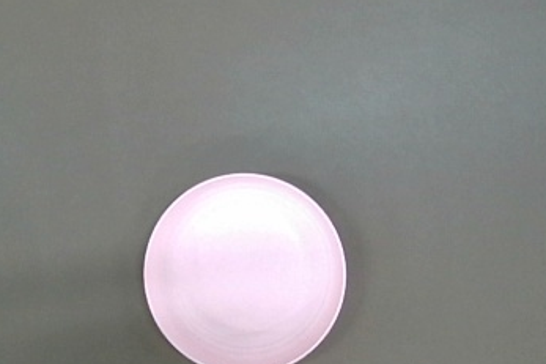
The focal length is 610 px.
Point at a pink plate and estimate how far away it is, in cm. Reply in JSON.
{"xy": [244, 256], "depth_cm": 60.9}
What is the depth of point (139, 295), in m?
0.62
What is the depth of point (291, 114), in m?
0.61
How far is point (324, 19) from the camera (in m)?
0.61
